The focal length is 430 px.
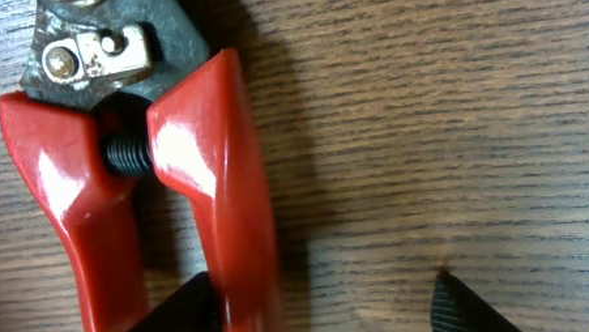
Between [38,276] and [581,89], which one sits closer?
[581,89]

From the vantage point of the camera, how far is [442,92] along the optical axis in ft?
0.256

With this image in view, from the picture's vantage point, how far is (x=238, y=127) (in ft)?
0.248

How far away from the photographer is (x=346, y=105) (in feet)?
0.273

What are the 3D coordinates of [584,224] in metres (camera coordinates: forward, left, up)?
(0.082, -0.059, -0.012)

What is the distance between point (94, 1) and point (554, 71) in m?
0.082

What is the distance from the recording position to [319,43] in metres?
0.079

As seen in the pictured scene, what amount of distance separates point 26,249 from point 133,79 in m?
0.065

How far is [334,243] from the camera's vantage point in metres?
0.096

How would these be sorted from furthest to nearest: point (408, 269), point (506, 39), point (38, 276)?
point (38, 276) > point (408, 269) > point (506, 39)

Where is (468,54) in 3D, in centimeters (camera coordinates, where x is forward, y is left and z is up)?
(7.5, -3.2, 2.1)

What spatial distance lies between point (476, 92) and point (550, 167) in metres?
0.022

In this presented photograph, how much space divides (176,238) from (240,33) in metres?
0.051

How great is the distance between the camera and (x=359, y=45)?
0.078 m

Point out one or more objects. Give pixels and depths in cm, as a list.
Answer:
- red-handled cutters [175,166]: 7.8 cm

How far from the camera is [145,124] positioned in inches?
3.45

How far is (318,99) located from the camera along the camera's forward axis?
0.275 feet

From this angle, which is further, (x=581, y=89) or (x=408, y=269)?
(x=408, y=269)
